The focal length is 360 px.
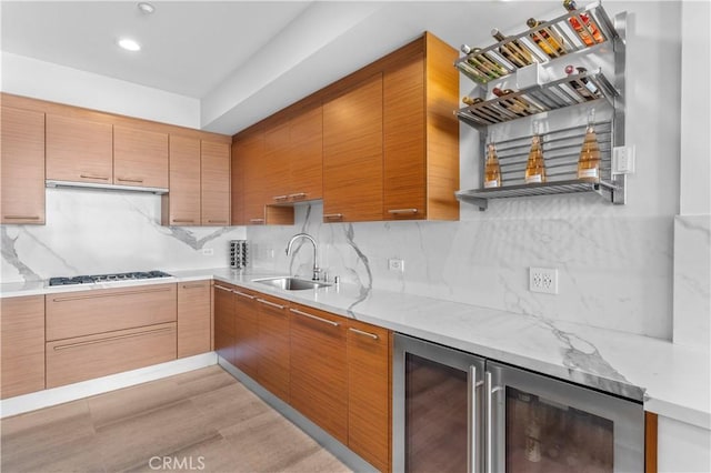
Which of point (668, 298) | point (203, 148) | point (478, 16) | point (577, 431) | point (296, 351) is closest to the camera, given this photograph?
point (577, 431)

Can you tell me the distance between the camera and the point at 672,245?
136 centimetres

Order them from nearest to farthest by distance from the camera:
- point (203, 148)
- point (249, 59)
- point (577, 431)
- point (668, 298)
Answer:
point (577, 431) < point (668, 298) < point (249, 59) < point (203, 148)

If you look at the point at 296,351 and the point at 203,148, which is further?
the point at 203,148

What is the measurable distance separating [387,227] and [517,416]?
146cm

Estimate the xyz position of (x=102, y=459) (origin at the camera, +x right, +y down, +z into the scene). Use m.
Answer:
(-1.46, 1.29, 2.08)

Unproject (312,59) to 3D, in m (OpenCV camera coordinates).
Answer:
(-0.26, -1.07, 2.17)

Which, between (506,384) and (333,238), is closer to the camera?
(506,384)

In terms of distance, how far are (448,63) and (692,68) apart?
1051 millimetres

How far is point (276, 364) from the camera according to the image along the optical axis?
99.3 inches

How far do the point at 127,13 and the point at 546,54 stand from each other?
2.47m

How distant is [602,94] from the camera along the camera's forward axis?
1.46 meters

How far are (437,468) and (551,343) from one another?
750 mm

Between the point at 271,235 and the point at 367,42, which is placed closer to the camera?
the point at 367,42

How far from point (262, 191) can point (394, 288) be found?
163cm

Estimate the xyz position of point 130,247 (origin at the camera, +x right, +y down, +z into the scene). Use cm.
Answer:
(-219, 10, 350)

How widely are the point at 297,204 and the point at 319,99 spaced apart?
3.46ft

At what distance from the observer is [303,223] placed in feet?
10.8

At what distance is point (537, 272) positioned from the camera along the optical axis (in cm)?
173

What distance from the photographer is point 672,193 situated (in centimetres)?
137

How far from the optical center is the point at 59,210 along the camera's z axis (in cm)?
314

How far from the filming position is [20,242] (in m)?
2.97

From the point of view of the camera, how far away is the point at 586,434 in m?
1.11
